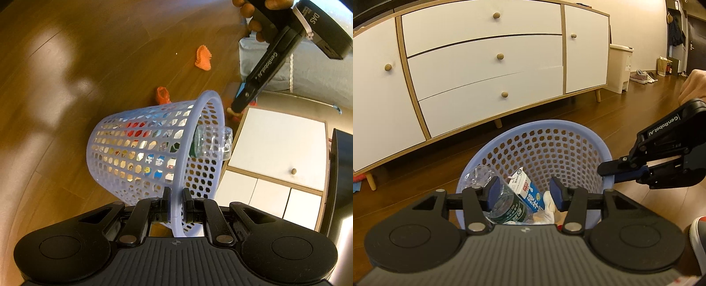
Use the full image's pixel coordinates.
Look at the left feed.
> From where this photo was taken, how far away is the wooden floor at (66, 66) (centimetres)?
19.3
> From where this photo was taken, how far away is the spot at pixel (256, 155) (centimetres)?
61.9
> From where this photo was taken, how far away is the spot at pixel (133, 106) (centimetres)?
33.6
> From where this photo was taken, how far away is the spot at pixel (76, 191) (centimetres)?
26.1
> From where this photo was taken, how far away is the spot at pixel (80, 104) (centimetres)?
23.6
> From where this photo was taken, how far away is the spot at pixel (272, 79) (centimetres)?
85.2
